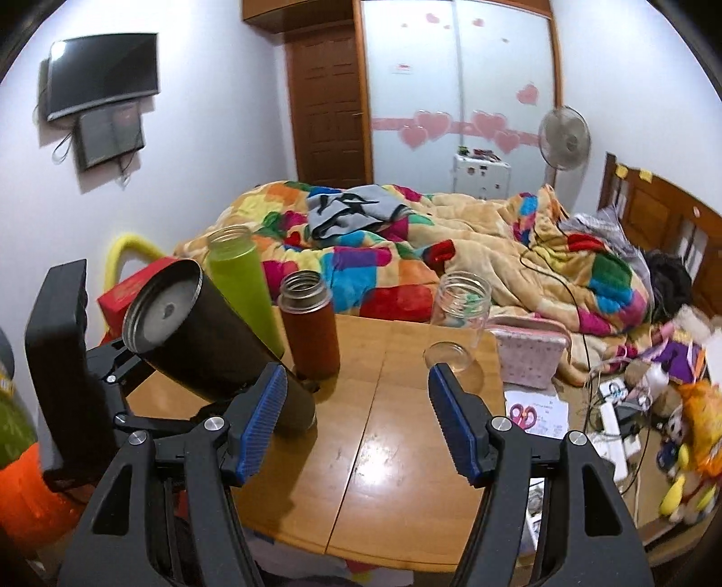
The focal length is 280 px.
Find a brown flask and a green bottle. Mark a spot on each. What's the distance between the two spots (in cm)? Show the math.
Brown flask: at (312, 330), depth ≈ 29.6 cm
Green bottle: at (239, 289), depth ≈ 29.2 cm
Gap in the image plane ≈ 9.3 cm
Depth gap = 29.6 − 29.2 = 0.4 cm
Distance = √(gap in the image plane² + depth gap²) = √(9.3² + 0.4²) = 9.3 cm
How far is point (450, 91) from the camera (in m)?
1.56
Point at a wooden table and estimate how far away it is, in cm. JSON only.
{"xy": [397, 461], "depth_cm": 24.5}
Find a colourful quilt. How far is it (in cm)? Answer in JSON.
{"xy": [451, 253], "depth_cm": 65.7}
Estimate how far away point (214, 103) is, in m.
1.49
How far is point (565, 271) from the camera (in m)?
0.60
